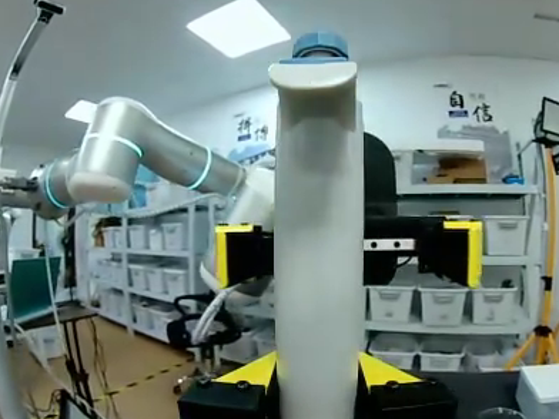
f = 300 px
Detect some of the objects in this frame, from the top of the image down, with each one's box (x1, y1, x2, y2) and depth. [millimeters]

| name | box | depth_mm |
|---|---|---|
| cardboard box | [426, 155, 488, 184] | 1824 |
| white plastic container | [483, 215, 529, 257] | 1506 |
| white storage bin | [161, 221, 187, 252] | 2460 |
| white storage bin | [128, 225, 148, 249] | 2722 |
| white storage bin | [147, 228, 164, 252] | 2602 |
| white storage bin | [128, 265, 148, 291] | 2727 |
| white storage bin | [145, 267, 167, 295] | 2582 |
| white storage bin | [163, 268, 188, 298] | 2450 |
| white storage bin | [368, 285, 415, 322] | 1756 |
| white storage bin | [419, 285, 468, 326] | 1612 |
| white storage bin | [472, 288, 519, 325] | 1529 |
| white storage bin | [369, 333, 418, 371] | 1881 |
| white storage bin | [419, 336, 465, 372] | 1715 |

